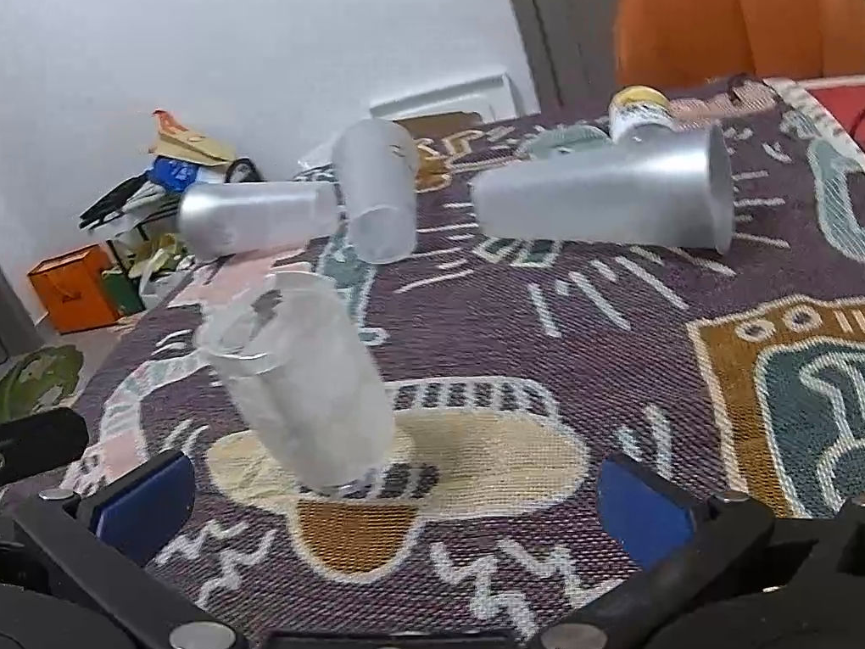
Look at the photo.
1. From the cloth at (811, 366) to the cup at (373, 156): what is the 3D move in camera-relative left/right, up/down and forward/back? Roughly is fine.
left 23 cm, up 16 cm, forward 29 cm
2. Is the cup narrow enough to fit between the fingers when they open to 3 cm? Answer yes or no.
no
